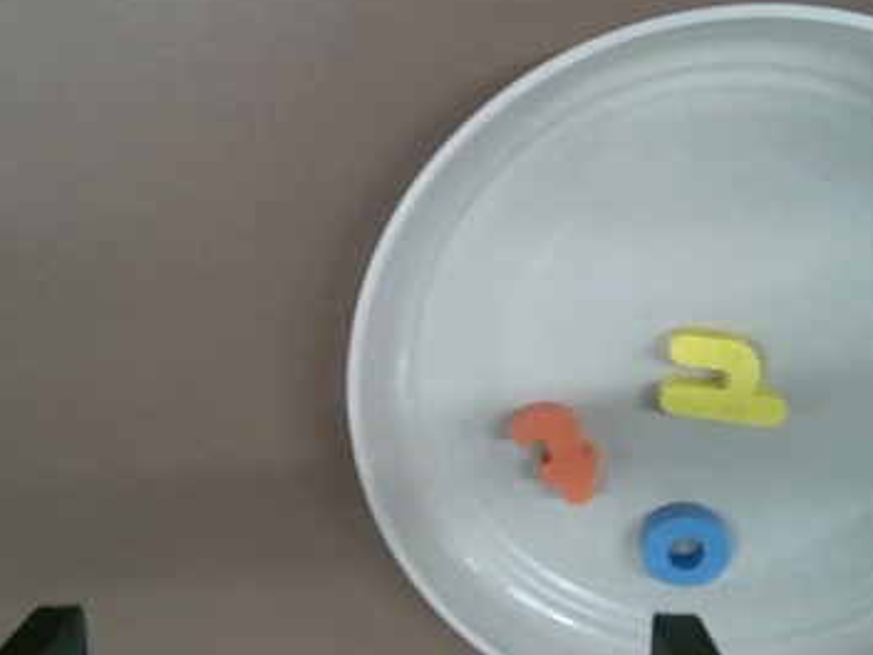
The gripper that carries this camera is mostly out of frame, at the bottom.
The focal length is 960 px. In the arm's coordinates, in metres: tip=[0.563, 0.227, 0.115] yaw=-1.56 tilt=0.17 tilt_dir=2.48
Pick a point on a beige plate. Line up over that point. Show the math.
Beige plate: pixel (462, 207)
Spot straight below the gripper: (438, 402)
Gap right in the image ≈ 0.007 m
Gap up in the image ≈ 0.056 m
Image right, in the arm's axes = (cos(yaw), sin(yaw)) = (cos(-1.56), sin(-1.56)) = (0.011, -1.000)
Image up, in the arm's axes = (-sin(yaw), cos(yaw)) = (1.000, 0.011)
Move = gap right × image right + gap up × image up = 0.007 × (0.011, -1.000) + 0.056 × (1.000, 0.011) = (0.056, -0.006) m
Target = tip + move = (0.563, 0.227) + (0.056, -0.006) = (0.619, 0.221) m
Length of the move = √(0.056² + (-0.006)²) = 0.056 m
Lined up already (within 0.02 m)? 0.056 ≥ 0.02, so no
